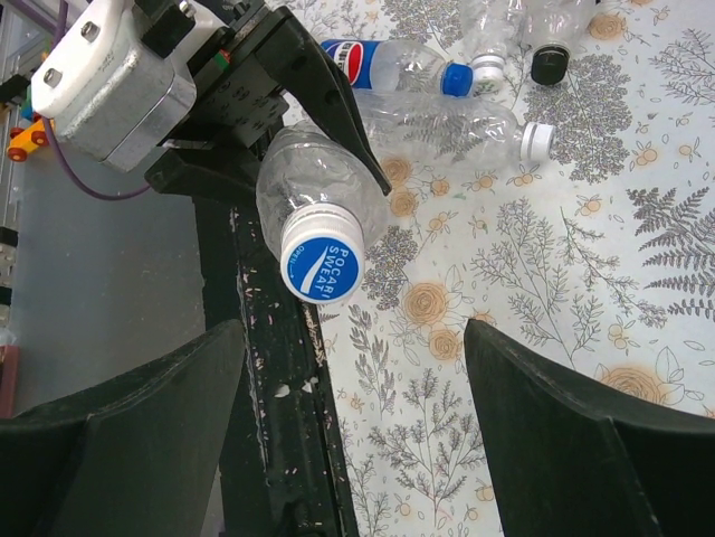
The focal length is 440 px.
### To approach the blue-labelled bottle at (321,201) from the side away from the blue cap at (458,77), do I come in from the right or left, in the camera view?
Left

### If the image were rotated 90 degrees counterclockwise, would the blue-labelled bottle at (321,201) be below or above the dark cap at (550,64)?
Below

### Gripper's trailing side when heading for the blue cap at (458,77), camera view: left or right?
Left

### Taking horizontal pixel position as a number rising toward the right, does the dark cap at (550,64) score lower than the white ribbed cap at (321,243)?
No

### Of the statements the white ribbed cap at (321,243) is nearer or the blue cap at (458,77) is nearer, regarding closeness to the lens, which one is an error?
The blue cap is nearer

